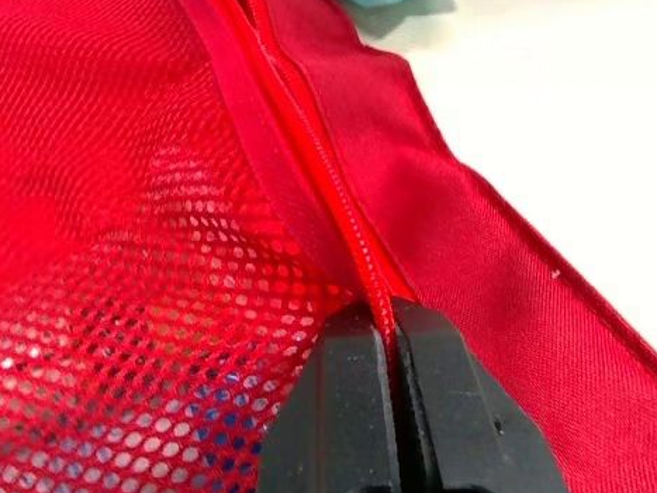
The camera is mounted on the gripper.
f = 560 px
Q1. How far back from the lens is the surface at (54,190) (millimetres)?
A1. About 141 mm.

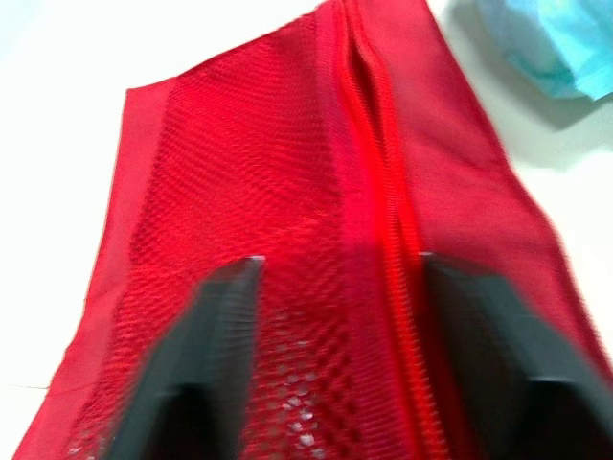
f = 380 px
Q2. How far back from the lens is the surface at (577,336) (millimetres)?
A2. About 87 mm.

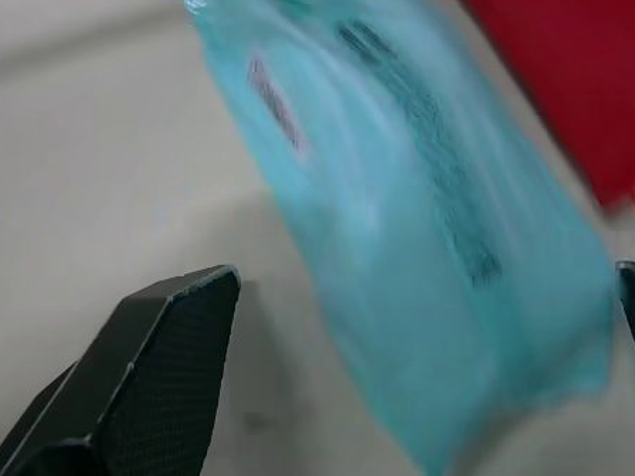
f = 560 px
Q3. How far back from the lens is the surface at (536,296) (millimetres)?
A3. About 86 mm.

